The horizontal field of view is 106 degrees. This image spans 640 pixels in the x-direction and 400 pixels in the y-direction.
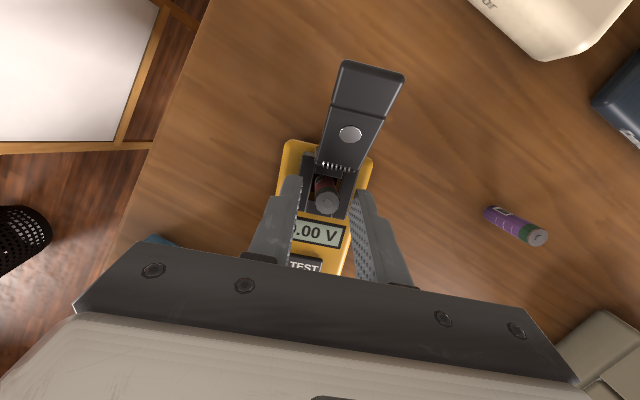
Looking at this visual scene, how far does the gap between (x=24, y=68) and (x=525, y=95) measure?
2.459ft

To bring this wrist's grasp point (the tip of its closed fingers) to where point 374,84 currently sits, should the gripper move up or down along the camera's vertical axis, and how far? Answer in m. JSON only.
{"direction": "up", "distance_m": 0.039}

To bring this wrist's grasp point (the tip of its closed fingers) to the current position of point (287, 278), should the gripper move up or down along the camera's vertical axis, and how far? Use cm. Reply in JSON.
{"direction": "down", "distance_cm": 2.3}

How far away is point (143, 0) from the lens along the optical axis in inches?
21.37

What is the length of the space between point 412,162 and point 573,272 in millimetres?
208

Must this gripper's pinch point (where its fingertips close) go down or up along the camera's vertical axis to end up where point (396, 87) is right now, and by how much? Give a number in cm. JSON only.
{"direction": "up", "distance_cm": 3.8}

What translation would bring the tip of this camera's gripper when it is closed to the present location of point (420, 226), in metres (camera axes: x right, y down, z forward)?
(0.088, 0.027, 0.069)

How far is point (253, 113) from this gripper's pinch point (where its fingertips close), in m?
0.092

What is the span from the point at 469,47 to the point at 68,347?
24.3 centimetres

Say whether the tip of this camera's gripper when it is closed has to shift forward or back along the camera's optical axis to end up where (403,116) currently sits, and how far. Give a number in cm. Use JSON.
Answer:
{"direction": "forward", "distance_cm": 3.8}

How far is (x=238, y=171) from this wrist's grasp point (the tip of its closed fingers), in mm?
90

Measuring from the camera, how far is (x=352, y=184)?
0.544 ft

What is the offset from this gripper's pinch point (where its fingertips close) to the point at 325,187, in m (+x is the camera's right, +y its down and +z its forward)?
(-0.001, -0.005, -0.009)

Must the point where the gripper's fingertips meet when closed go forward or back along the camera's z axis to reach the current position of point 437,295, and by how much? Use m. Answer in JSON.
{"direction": "back", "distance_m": 0.084}

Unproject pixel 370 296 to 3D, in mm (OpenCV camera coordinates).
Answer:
(13, 25, 63)

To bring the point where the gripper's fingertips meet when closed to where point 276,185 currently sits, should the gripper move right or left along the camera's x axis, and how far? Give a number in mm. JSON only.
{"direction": "left", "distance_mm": 41}

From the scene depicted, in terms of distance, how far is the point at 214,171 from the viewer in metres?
0.201

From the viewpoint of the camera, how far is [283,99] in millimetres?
184

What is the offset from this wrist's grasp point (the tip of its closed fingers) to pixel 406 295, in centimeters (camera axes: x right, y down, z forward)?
(1.9, 2.9, -8.7)

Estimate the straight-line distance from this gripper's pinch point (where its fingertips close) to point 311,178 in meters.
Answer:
0.019
